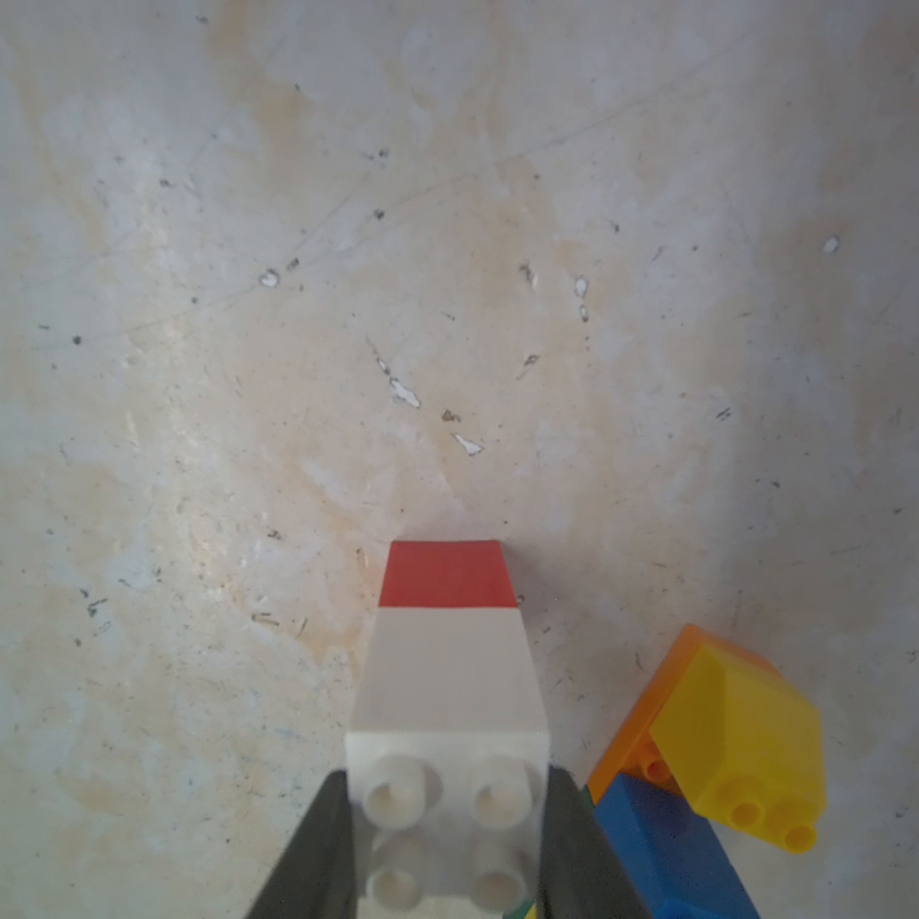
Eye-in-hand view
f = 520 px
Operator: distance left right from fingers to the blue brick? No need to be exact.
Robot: Around 0.06 m right.
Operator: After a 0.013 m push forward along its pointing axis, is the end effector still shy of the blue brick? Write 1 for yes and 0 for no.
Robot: 1
